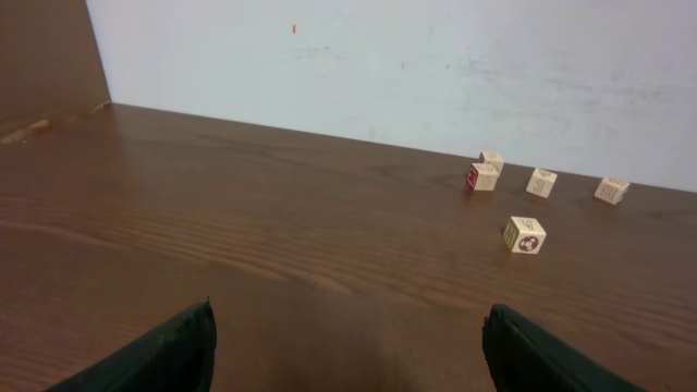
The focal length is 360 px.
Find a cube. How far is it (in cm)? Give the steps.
Location: (524, 234)
Opposite edges: (522, 253), (525, 218)
Span in the image = √((525 − 522)² + (253 − 218)²) = 35 px
Actual span ≈ 3.9 cm
Distance from the camera = focal length × actual span / span in the image = 360 × 3.9 / 35 = 40.1 cm
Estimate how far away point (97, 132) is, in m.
0.556
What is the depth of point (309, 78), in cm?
58.5
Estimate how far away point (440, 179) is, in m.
0.529
